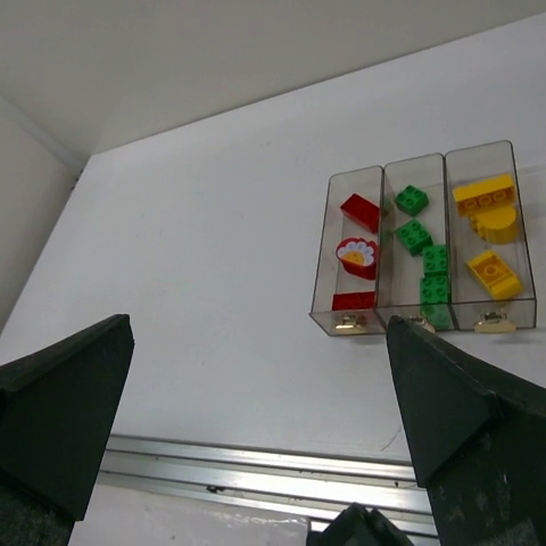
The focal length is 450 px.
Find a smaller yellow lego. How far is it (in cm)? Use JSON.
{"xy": [488, 267], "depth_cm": 50.6}
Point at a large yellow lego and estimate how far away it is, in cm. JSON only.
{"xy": [488, 193], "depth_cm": 51.5}
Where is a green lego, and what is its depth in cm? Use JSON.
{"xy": [415, 238], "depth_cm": 57.2}
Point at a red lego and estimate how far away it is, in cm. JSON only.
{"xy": [357, 209], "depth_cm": 63.6}
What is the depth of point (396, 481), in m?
0.462
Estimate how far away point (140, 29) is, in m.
0.851
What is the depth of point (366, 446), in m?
0.489
